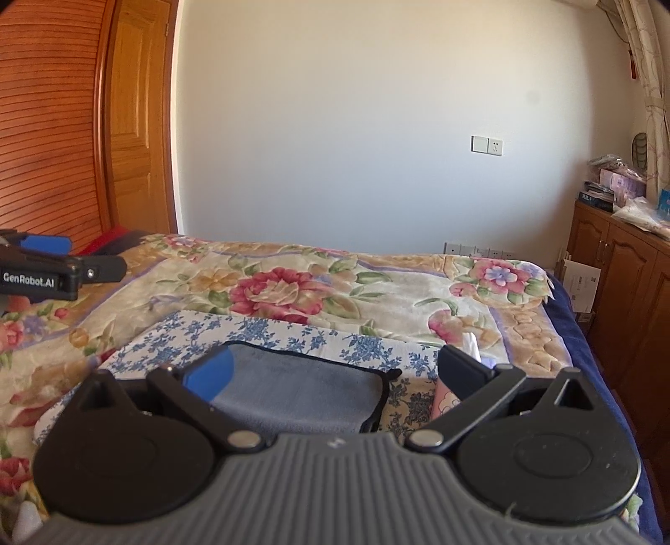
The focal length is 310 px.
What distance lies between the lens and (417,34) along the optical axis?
122.1 centimetres

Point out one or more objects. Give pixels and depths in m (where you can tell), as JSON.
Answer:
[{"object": "towel", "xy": [302, 388], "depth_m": 0.439}, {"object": "pink packet", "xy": [446, 400]}, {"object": "floral blanket", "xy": [335, 289], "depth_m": 0.811}]

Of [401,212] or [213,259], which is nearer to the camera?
[213,259]

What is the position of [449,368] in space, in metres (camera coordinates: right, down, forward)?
(0.045, 0.037, 0.114)

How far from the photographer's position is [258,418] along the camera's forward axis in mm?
358

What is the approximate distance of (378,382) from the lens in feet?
1.481

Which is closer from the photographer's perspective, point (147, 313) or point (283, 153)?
point (147, 313)

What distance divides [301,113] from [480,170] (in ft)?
3.314

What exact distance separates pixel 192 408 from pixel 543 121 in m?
1.834

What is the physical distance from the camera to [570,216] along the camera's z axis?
1371mm

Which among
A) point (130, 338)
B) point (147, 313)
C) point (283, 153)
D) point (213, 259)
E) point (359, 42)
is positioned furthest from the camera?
point (283, 153)

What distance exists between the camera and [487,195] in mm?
1476

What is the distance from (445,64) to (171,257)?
1548 millimetres

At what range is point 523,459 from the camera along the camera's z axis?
0.044 meters

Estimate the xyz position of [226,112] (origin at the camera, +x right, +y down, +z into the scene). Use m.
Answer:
(-0.673, -0.984, 1.620)

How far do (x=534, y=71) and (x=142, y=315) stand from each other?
78.33 inches

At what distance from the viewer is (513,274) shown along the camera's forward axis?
0.832 metres

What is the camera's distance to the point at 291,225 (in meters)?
1.817
